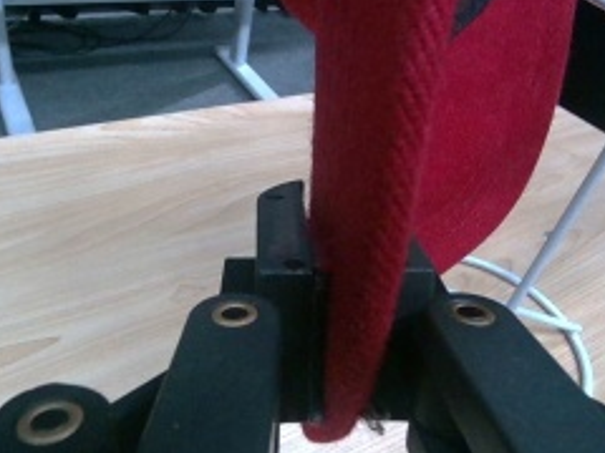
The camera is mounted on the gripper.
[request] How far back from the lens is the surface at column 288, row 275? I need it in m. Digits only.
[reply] 0.080
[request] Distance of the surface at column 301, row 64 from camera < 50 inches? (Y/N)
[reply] N
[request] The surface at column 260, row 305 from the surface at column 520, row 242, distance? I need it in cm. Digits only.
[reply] 37.6
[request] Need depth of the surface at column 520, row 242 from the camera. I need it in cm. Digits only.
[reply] 41.2
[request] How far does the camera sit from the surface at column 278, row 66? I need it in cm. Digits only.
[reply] 194.7
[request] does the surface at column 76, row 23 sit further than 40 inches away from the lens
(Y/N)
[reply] Y
